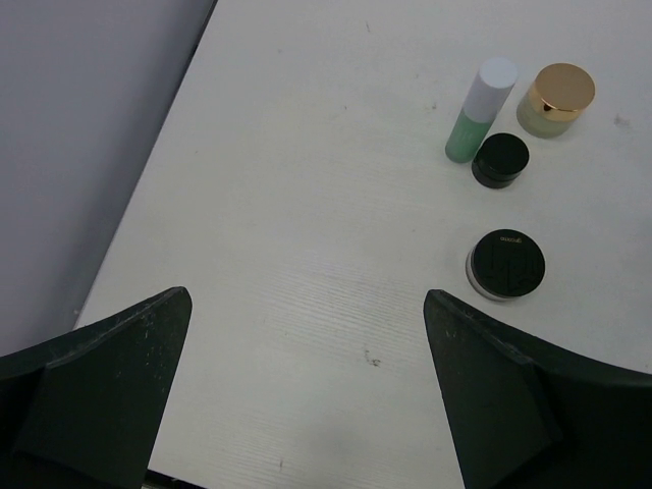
[request] After mirroring the image top-to-bottom, which would appear higher, the green bottle near (496, 76) or the black cap near (501, 158)?
[reply] The black cap.
[request] Is the strip of image to the left of the tan jar narrower than the strip to its right?
[reply] No.
[request] Which has less clearance from the photo's bottom edge, the green bottle near (496, 76) or the black cap near (501, 158)?
[reply] The black cap.
[request] If you ran np.flipud on the photo, which side would the tan jar appear on, right or left?
[reply] Right.
